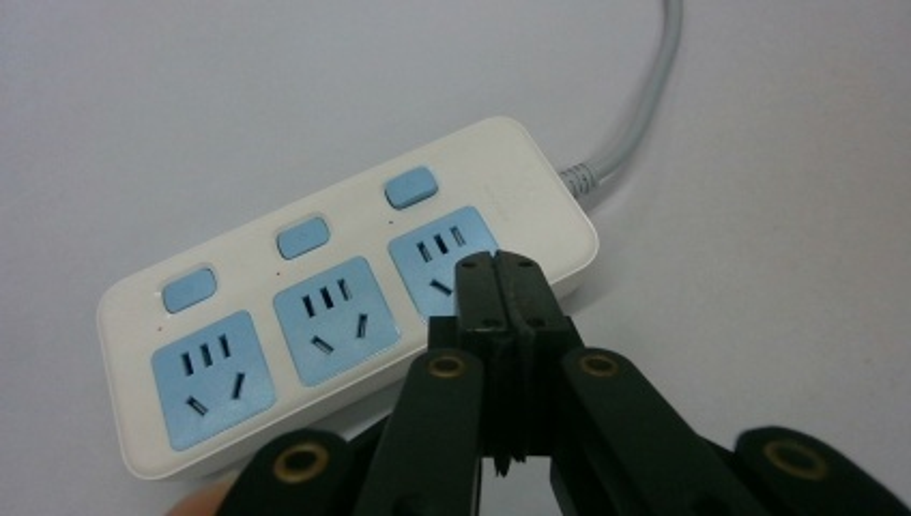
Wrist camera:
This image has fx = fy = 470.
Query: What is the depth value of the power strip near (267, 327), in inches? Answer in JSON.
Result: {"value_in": 6.0}
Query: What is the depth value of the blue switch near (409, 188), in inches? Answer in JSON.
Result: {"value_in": 6.6}
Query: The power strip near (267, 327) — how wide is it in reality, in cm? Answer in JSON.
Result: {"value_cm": 7.3}
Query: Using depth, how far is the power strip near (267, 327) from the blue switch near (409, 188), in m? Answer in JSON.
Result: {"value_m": 0.068}
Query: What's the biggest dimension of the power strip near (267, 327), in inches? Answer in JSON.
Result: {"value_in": 6.6}
